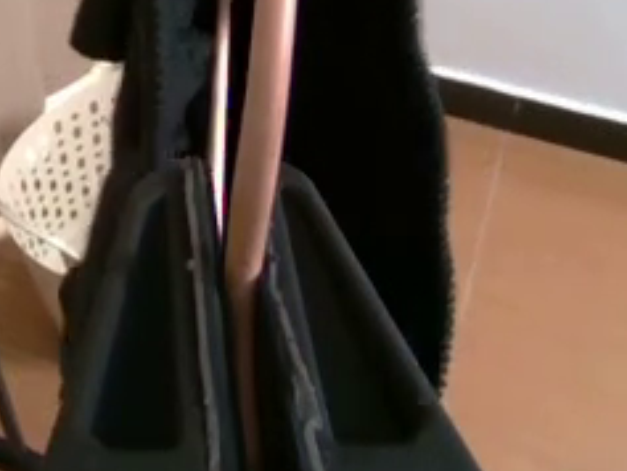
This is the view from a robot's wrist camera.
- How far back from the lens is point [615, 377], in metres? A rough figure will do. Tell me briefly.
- Maybe 1.4 m.
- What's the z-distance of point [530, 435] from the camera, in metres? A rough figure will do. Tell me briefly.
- Maybe 1.3 m.
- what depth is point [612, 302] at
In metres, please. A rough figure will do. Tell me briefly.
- 1.5 m, roughly.
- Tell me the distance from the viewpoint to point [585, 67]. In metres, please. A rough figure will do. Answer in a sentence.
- It's about 1.6 m away.
